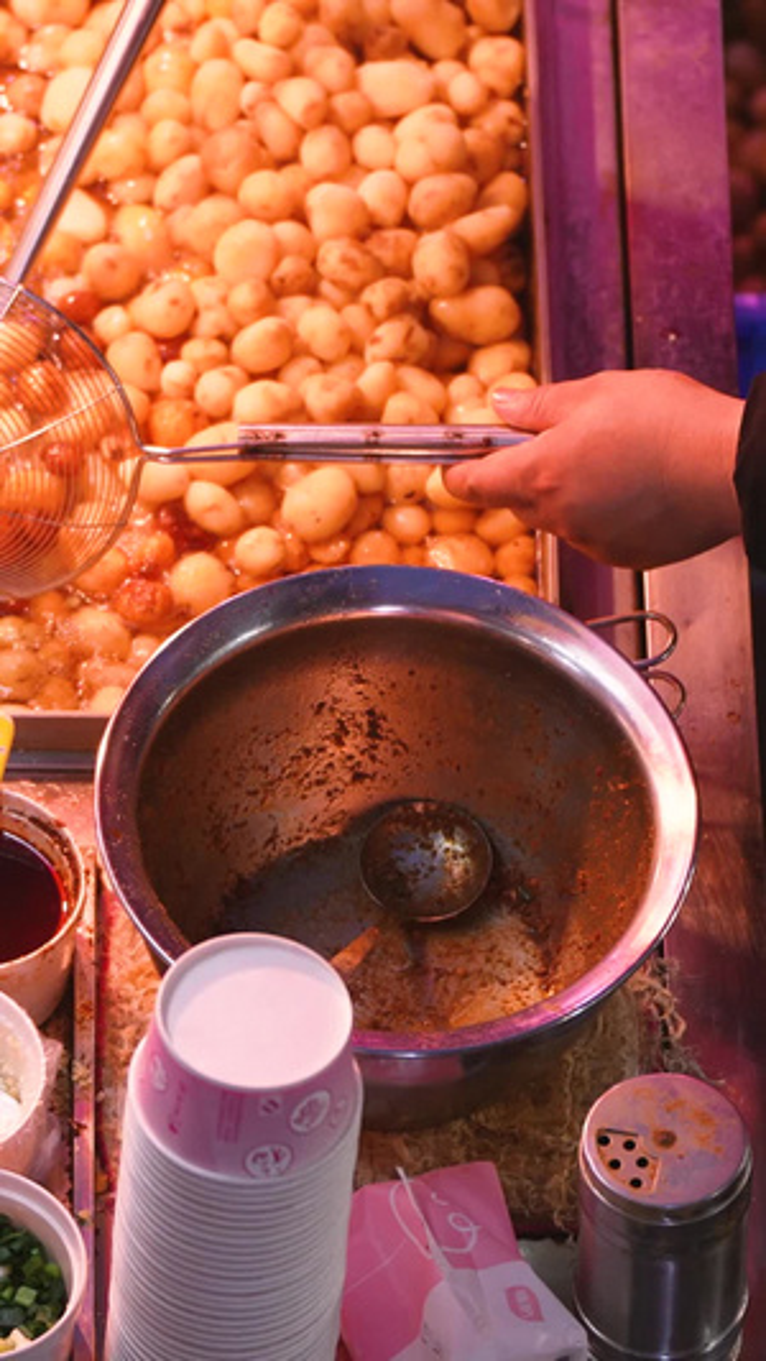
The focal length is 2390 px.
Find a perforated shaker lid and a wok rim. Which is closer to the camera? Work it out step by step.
Perforated shaker lid: at (665, 1145), depth ≈ 94.8 cm
Wok rim: at (463, 609), depth ≈ 112.2 cm
Comparison: 94.8 < 112.2
Closer to the camera: perforated shaker lid
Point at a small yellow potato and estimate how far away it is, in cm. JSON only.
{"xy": [478, 315], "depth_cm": 139.5}
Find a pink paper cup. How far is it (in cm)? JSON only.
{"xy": [248, 1058], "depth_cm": 81.5}
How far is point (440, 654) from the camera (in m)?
1.136
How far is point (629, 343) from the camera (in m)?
1.425
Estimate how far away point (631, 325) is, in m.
1.428
